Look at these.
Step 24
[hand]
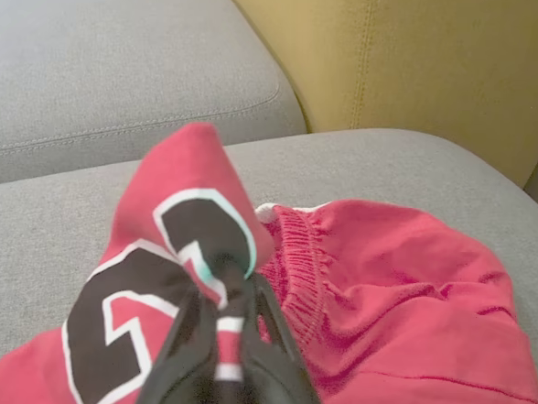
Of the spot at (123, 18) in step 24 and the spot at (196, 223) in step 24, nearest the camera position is the spot at (196, 223) in step 24.
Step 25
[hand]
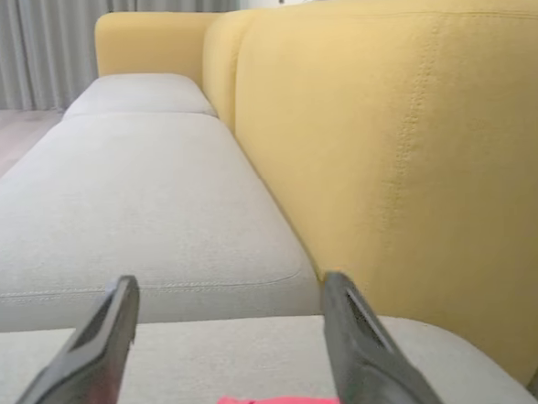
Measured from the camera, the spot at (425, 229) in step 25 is five hundred twenty-one millimetres away.
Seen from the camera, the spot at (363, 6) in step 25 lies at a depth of six hundred ninety-six millimetres.
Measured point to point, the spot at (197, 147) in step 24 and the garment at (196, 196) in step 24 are fifteen millimetres apart.
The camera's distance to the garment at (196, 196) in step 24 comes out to ninety-five millimetres.
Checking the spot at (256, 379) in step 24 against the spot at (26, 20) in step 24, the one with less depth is the spot at (256, 379) in step 24.
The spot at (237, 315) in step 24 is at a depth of eighty-three millimetres.
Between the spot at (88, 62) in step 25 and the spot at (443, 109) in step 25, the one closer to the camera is the spot at (443, 109) in step 25.
